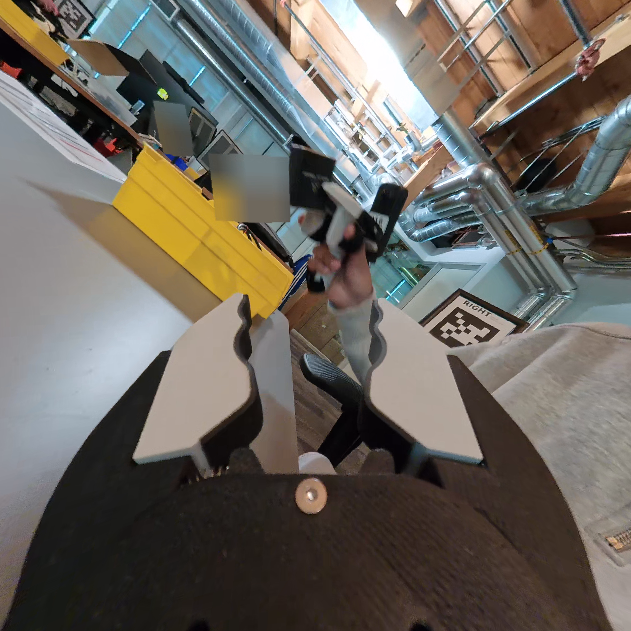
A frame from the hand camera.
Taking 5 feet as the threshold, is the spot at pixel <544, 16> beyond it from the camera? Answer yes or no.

yes

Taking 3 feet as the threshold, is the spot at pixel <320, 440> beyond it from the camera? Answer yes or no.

yes

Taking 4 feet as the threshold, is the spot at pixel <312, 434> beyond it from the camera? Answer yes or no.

yes

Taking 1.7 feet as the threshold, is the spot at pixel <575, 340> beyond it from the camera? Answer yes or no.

no

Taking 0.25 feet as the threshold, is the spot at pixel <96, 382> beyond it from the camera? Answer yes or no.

yes

